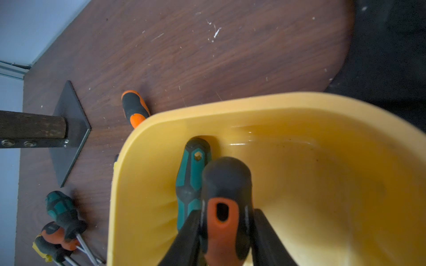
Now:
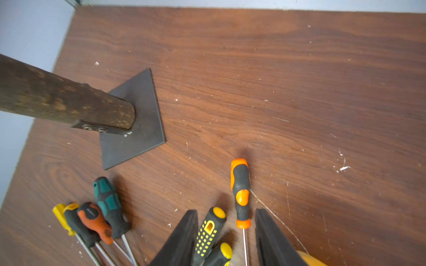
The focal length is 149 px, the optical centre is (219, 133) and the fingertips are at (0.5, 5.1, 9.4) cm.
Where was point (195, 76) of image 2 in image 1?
[96, 59]
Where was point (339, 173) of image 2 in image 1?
[214, 41]
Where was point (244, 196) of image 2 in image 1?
[136, 119]
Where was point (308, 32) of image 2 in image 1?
out of view
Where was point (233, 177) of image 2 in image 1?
[123, 107]
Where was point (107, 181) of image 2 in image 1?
[59, 193]
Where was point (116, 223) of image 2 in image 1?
[66, 224]
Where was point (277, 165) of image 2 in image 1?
[167, 78]
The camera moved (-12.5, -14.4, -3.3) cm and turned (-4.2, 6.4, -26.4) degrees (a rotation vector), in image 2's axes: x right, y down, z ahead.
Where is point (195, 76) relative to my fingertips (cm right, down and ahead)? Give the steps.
Match in image 1: (96, 59)
Lens distortion: small
Without the rotation = (96, 59) rotated by (4.2, -6.4, 26.4) degrees = (115, -22)
Parallax in y = -22 - 76 = -98 px
Pixels from centre = -22 - 133 = -155 px
Depth = (focal length * move down - pixels from centre * move ahead) / parallax = (149 * (-14.4) - (-155) * (-3.3)) / (-98) = (-2145.6 - 511.5) / (-98) = -2657.1 / (-98) = 27.1 cm
Right of the camera ~ -4.4 cm
Down from the camera ~ -9.7 cm
From the fingertips = (right, down, depth) - fingertips = (-4.4, -9.7, 27.1) - (0.5, 5.1, 9.4) = (-4.9, -14.8, 17.7) cm
Would closing now pinch that exact spot? no
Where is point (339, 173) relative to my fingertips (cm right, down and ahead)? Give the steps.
Match in image 1: (214, 41)
Lens distortion: small
Without the rotation = (214, 41) rotated by (4.2, -6.4, 26.4) degrees = (243, 30)
Parallax in y = 30 - 173 = -143 px
Pixels from centre = 30 - 133 = -103 px
Depth = (focal length * move down - pixels from centre * move ahead) / parallax = (149 * (-14.4) - (-103) * (-3.3)) / (-143) = (-2145.6 - 339.9) / (-143) = -2485.5 / (-143) = 17.4 cm
Right of the camera ~ 14.0 cm
Down from the camera ~ 4.3 cm
From the fingertips = (right, down, depth) - fingertips = (14.0, 4.3, 17.4) - (0.5, 5.1, 9.4) = (13.5, -0.8, 8.0) cm
Would closing now pinch that exact spot? no
